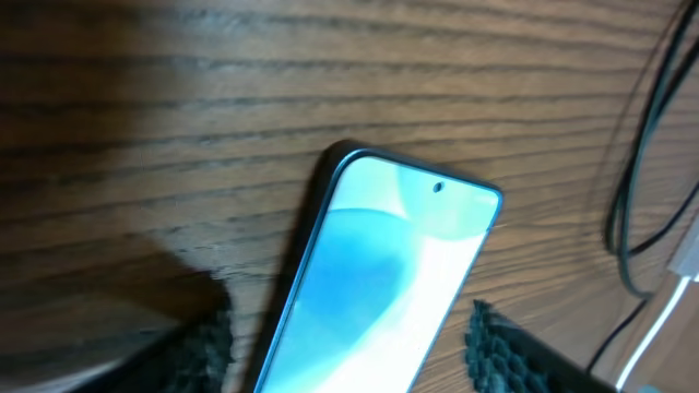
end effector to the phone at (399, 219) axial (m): 0.020
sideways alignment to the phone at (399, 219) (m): 0.015 right
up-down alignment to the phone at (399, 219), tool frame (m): 0.020 up
